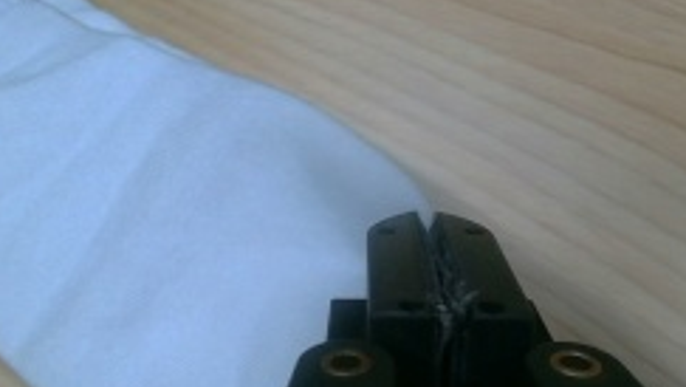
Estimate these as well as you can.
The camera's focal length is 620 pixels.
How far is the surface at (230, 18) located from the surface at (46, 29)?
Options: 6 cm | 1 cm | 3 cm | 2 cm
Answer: 6 cm
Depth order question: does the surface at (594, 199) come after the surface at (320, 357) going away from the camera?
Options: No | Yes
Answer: Yes
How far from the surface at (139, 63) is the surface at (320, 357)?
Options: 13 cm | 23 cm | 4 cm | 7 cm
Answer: 13 cm
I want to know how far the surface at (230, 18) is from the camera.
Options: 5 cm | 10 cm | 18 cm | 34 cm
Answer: 18 cm
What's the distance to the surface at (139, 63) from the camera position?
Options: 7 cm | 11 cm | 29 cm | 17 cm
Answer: 17 cm
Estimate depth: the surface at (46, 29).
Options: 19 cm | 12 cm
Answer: 19 cm
